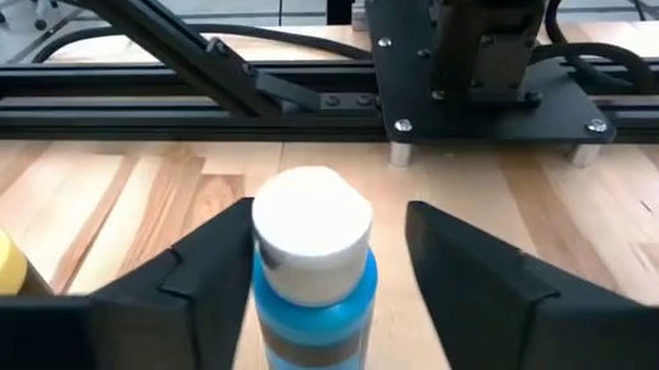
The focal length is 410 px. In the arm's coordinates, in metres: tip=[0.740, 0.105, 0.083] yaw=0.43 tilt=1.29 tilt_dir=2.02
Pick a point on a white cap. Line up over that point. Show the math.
White cap: pixel (314, 257)
Spot straight below the gripper: (336, 215)
Offset right in the picture ≈ -0.006 m
Offset up in the picture ≈ -0.023 m
Picture right, in the arm's axes = (cos(yaw), sin(yaw)) = (cos(0.43), sin(0.43)) = (0.909, 0.417)
Picture up, in the arm's axes = (-sin(yaw), cos(yaw)) = (-0.417, 0.909)
Move = offset right × picture right + offset up × picture up = -0.006 × (0.909, 0.417) + (-0.023) × (-0.417, 0.909) = (0.004, -0.023) m
Goal = tip + move = (0.740, 0.105) + (0.004, -0.023) = (0.744, 0.082) m
Length of the move = √(0.004² + (-0.023)²) = 0.023 m
Lined up before the move (within 0.02 m)? 0.023 ≥ 0.02, so no
